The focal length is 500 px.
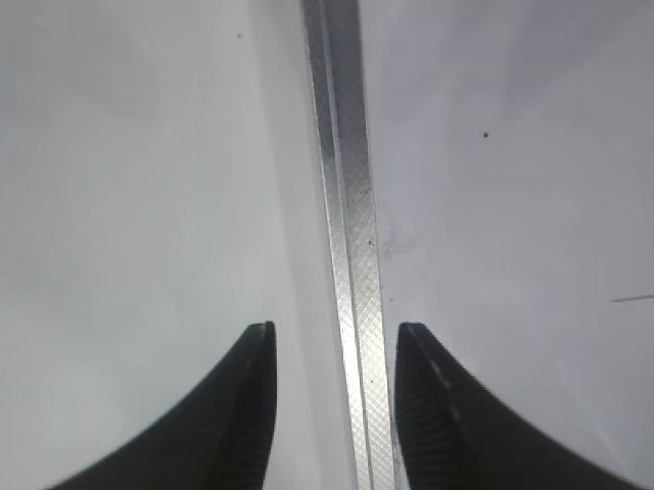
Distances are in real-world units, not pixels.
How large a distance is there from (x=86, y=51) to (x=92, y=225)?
2.32 inches

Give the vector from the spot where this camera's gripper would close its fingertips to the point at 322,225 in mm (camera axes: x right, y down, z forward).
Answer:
(-4, -33, 62)

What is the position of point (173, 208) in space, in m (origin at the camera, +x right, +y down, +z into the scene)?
(-0.054, -0.007, 0.178)

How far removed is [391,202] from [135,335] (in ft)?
0.367

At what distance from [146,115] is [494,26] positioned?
0.115 m

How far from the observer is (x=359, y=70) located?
6.38 inches

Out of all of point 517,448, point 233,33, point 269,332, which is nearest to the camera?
point 517,448

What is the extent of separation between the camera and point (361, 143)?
0.560ft

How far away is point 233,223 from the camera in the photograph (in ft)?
0.592

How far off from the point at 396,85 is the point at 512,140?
0.044 m

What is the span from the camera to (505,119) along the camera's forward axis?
0.169 meters

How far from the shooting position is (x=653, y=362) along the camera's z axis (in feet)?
0.684

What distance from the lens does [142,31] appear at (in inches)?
6.16

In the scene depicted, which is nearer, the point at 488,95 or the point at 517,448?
the point at 517,448

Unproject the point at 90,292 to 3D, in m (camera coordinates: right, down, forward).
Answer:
(-0.089, 0.024, 0.190)

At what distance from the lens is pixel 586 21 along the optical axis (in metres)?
0.159

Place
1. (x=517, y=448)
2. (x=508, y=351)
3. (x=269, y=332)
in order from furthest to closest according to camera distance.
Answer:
(x=508, y=351), (x=269, y=332), (x=517, y=448)

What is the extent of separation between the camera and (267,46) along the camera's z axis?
0.159 m

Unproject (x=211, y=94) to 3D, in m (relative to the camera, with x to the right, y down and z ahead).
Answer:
(-0.038, -0.043, 0.164)

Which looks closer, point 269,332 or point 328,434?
point 269,332

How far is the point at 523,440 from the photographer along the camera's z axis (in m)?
0.072

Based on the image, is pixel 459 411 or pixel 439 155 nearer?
pixel 459 411

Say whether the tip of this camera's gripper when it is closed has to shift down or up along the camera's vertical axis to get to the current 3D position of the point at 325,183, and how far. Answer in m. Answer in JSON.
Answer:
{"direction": "up", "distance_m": 0.048}

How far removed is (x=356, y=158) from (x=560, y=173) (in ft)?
0.236

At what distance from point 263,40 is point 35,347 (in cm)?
14.7

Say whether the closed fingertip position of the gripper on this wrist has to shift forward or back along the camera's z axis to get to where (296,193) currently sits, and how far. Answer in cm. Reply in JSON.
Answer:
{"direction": "forward", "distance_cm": 5.7}

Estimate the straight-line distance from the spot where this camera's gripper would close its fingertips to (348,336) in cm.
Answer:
8.0
